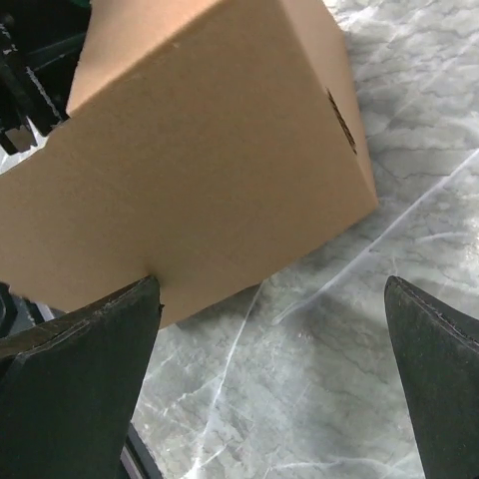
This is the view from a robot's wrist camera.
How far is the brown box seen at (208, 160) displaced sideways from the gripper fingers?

Left by 16 mm

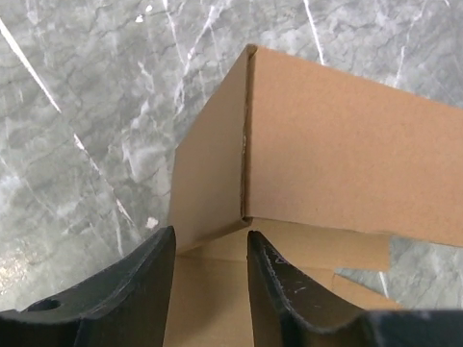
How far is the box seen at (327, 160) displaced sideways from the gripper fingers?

Right by 39 mm

